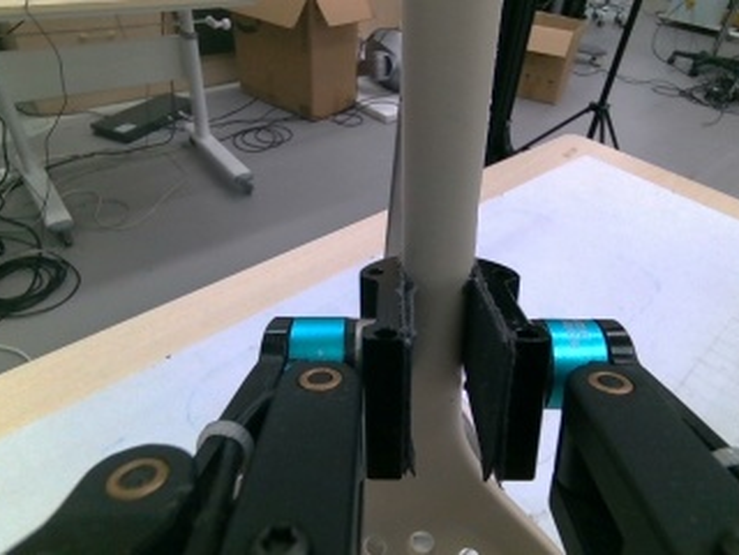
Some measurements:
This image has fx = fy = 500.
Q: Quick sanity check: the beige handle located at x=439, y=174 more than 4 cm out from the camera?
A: yes
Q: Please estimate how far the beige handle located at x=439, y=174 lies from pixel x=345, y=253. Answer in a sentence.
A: The vector from the beige handle located at x=439, y=174 to pixel x=345, y=253 has a length of 39.9 cm.
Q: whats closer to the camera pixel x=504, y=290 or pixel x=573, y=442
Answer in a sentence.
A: Comparing how far pixel x=504, y=290 and pixel x=573, y=442 are from the camera, the nearer is pixel x=573, y=442.
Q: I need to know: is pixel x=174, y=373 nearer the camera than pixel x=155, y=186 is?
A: yes
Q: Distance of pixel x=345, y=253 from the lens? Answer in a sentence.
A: Relative to the camera, pixel x=345, y=253 sits at a depth of 48.2 cm.
